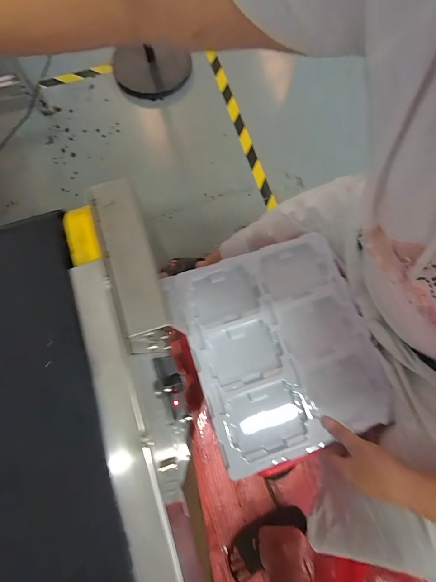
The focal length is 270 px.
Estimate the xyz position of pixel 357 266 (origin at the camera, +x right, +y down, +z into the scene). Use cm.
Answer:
(23.6, -4.2, 45.7)

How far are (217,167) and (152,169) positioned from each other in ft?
0.85

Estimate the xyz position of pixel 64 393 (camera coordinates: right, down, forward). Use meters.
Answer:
(-0.231, 0.154, 0.407)

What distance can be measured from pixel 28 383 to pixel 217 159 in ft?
3.27

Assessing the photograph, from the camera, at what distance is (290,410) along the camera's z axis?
0.41 m

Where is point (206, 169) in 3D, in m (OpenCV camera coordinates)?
(-0.046, -0.488, 1.086)

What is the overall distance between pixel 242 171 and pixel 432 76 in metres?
1.01

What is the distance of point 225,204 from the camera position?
105.3 cm

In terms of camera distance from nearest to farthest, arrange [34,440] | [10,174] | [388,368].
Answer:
[34,440]
[388,368]
[10,174]

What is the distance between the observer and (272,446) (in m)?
0.40

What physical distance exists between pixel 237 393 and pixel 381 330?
9.82 inches

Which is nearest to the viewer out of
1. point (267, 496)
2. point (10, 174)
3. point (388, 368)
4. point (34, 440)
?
point (34, 440)

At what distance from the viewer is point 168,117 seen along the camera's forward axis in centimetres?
111.5

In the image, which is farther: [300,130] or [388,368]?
[300,130]

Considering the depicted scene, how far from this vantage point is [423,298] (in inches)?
10.11

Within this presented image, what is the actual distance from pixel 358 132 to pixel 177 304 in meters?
1.02

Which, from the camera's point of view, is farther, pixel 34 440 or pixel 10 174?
pixel 10 174

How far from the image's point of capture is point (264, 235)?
0.54 meters

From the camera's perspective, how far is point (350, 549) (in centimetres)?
38.8

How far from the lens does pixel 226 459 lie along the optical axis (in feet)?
1.28

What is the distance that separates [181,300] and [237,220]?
0.67m

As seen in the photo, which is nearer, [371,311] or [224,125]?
[371,311]

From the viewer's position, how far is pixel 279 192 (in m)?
1.06
